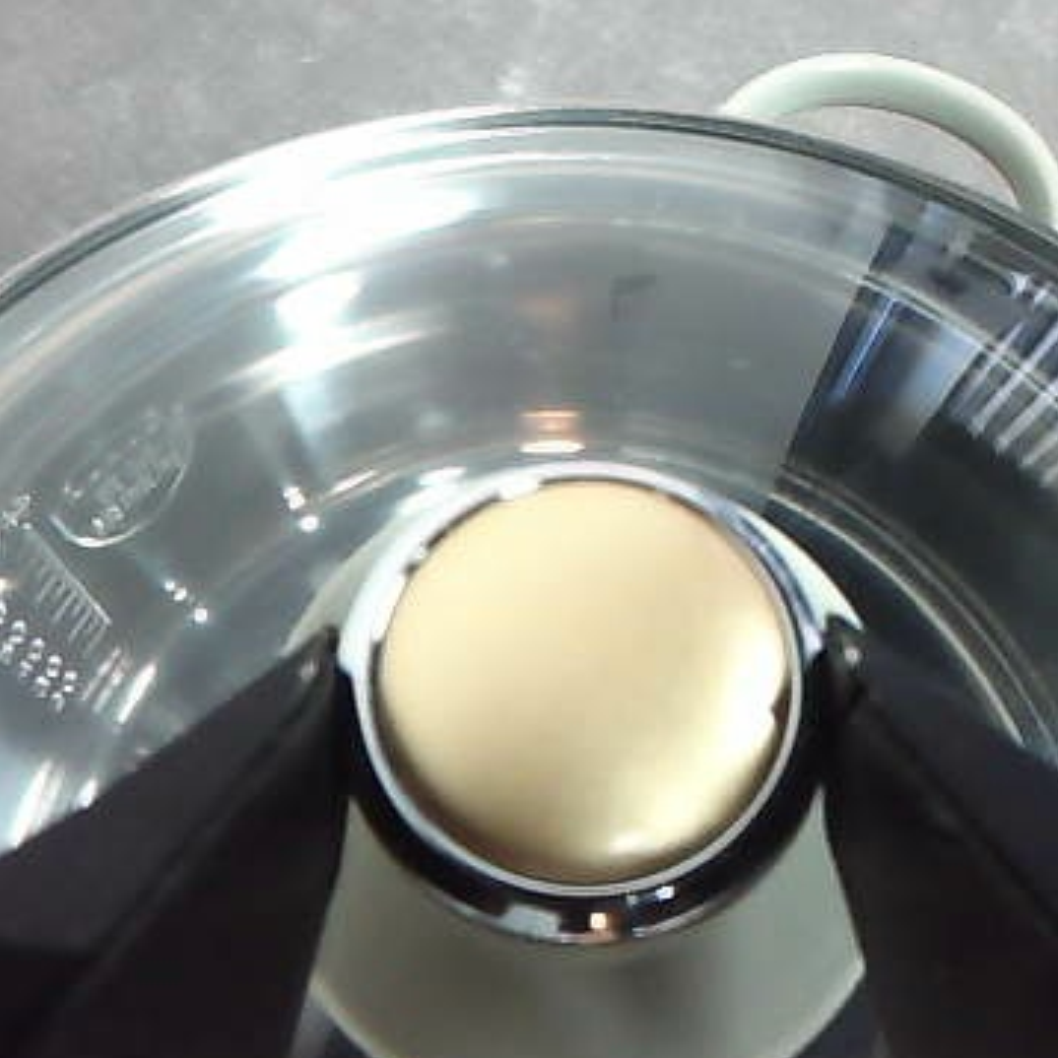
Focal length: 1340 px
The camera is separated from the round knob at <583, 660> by 11.2 centimeters.
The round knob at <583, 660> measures 3.4 centimeters across.
